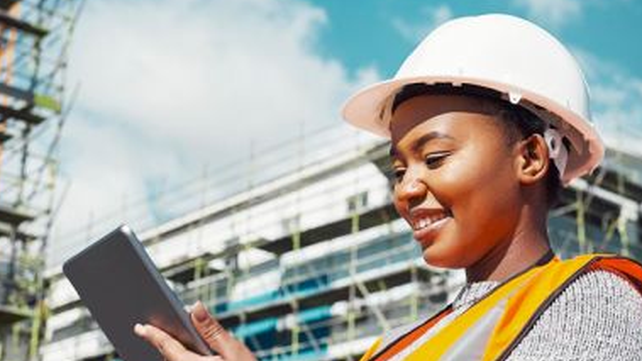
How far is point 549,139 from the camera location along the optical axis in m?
1.75

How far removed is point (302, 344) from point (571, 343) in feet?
92.8

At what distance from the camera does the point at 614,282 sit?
4.77 feet

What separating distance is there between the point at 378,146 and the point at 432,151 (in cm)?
2651

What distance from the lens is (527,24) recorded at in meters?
1.84

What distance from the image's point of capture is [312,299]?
29265 mm

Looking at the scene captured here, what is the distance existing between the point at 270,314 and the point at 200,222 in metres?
4.78

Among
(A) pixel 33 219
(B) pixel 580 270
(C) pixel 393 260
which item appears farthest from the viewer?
(C) pixel 393 260

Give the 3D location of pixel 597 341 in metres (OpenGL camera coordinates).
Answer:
(0.32, -0.19, -1.34)

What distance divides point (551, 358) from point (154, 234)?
36076mm

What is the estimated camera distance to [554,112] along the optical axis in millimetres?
1761

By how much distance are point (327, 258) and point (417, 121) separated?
1107 inches

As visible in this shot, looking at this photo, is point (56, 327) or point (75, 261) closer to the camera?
point (75, 261)

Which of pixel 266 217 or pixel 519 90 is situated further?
pixel 266 217

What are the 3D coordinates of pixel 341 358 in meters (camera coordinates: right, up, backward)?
(0.49, -4.24, -27.52)

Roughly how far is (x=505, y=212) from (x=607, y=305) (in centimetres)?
34

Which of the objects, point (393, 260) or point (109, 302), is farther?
point (393, 260)

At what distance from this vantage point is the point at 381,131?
2.10m

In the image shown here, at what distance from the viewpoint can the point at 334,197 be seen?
30.0m

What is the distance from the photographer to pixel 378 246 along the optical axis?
93.5 feet

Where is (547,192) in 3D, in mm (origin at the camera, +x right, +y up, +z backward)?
(358, -19, -1812)

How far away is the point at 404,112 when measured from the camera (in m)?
1.80

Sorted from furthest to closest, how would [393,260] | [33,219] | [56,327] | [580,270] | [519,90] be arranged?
1. [56,327]
2. [393,260]
3. [33,219]
4. [519,90]
5. [580,270]
